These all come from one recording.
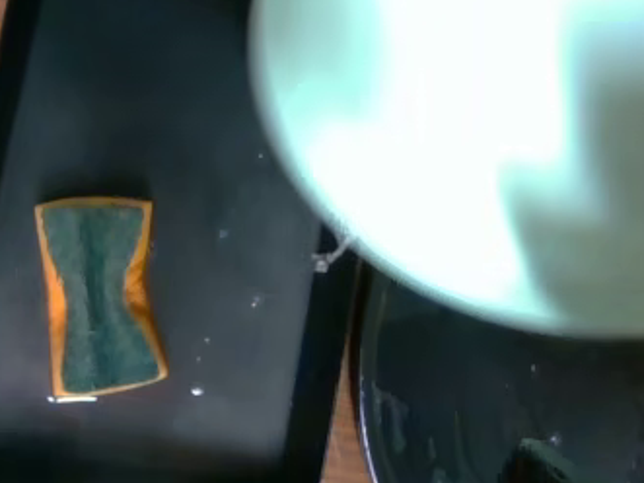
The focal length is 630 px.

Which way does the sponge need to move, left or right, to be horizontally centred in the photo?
right
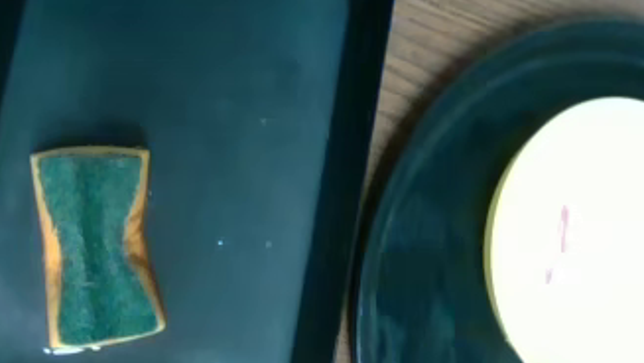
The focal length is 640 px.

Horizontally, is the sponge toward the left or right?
left
